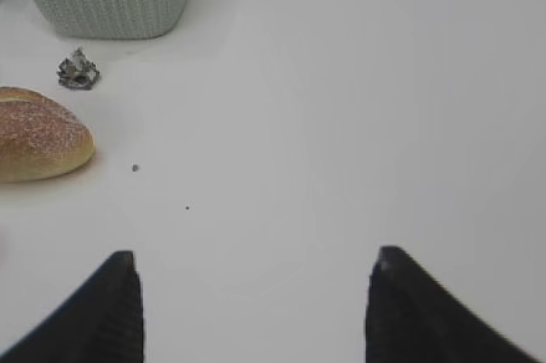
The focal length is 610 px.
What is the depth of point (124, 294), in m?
0.10
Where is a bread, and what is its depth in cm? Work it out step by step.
Pixel: (10, 136)
Edges: (9, 87), (9, 180)
Size in pixels = 180 − 87 = 93 px
Physical size ≈ 6.9 cm
Depth = focal length × physical size / size in pixels = 610 × 6.9 / 93 = 45.3 cm
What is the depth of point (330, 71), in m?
0.55
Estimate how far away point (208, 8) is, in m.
0.62
